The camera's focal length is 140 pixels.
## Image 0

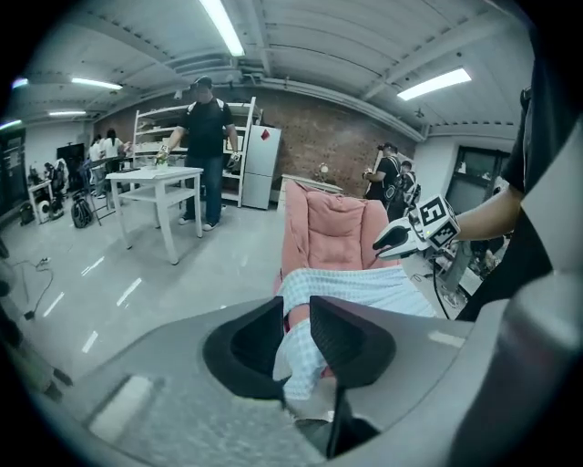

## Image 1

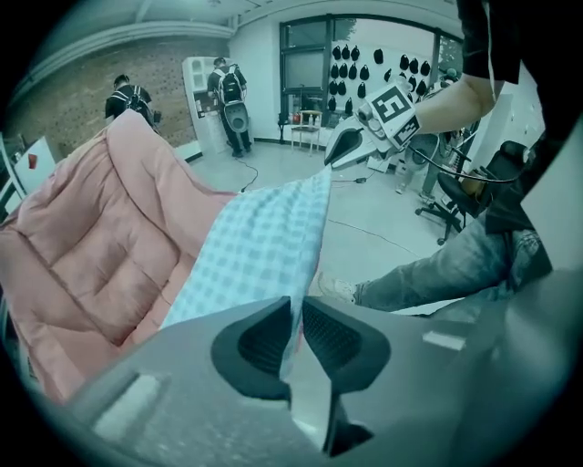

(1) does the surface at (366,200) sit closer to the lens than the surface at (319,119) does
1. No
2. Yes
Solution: 2
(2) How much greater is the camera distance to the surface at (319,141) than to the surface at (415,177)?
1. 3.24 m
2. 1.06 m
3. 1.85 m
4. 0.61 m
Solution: 4
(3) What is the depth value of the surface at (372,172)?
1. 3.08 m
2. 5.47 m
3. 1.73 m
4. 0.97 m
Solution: 3
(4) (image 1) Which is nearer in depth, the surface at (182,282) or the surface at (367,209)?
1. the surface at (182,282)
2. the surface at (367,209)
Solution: 1
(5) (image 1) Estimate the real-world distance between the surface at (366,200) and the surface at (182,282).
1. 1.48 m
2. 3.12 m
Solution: 1
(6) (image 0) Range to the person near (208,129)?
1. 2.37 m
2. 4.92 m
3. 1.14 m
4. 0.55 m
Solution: 3
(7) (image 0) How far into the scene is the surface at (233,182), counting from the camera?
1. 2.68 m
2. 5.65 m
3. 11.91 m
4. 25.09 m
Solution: 1
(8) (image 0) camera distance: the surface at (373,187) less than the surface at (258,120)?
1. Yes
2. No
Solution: 1
